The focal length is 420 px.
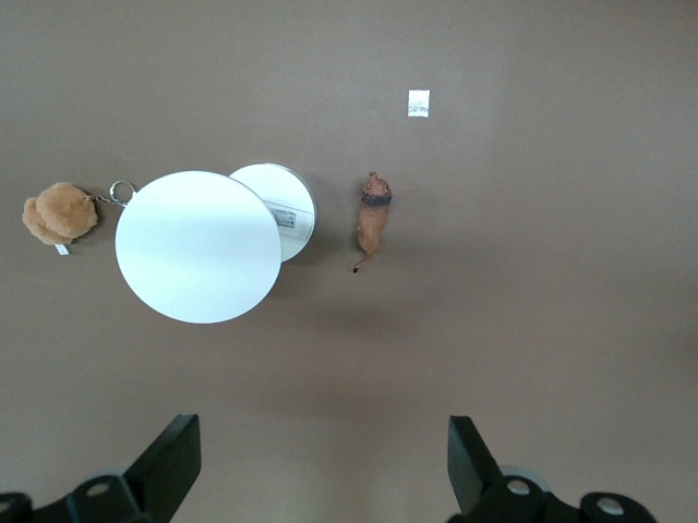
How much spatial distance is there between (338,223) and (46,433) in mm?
514

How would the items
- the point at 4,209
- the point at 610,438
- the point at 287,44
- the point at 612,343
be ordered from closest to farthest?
the point at 287,44
the point at 4,209
the point at 612,343
the point at 610,438

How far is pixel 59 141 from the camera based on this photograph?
1.625 feet

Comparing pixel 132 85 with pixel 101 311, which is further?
pixel 101 311

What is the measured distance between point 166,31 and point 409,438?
1.981 ft

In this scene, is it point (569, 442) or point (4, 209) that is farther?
point (569, 442)

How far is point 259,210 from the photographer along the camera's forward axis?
307 mm

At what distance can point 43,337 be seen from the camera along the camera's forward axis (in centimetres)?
55.8

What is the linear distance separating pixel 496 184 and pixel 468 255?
0.094 meters

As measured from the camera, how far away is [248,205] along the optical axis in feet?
0.999

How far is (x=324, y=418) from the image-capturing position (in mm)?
596

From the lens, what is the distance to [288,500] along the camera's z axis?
2.074 ft

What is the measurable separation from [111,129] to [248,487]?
0.525m

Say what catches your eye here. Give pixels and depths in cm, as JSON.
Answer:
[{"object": "brown plush", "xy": [60, 211], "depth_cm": 47.3}, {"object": "disc", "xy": [199, 246], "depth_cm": 30.8}, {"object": "lion statue", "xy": [373, 221], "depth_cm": 47.0}]

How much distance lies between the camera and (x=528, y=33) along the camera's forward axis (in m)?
0.473

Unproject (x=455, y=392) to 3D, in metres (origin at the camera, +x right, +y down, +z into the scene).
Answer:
(0.144, 0.177, 0.589)

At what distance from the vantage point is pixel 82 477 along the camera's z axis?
0.617m

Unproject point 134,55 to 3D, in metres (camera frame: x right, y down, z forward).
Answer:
(-0.246, -0.239, 0.473)
